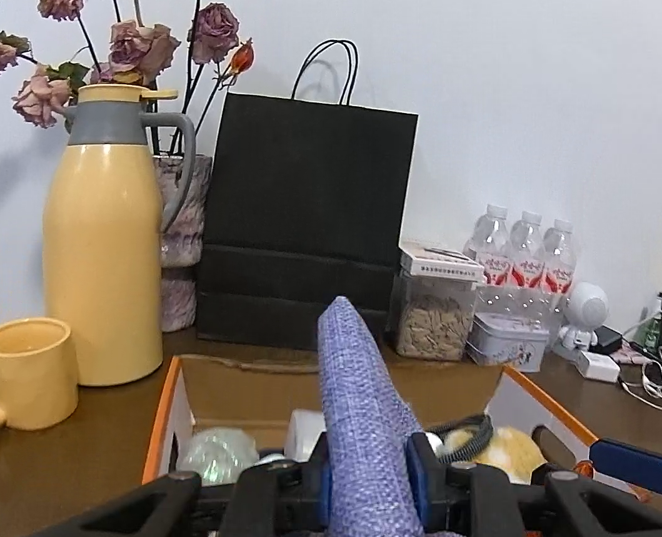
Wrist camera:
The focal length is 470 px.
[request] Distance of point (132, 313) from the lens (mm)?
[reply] About 458 mm.
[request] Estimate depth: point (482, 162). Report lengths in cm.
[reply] Maybe 69.6 cm.
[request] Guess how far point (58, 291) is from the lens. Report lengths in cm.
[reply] It's about 42.0 cm away.
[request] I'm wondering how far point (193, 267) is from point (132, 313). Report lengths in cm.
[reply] About 16.4 cm.
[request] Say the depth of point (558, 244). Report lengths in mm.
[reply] Around 700 mm.
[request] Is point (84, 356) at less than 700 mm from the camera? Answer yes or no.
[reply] yes
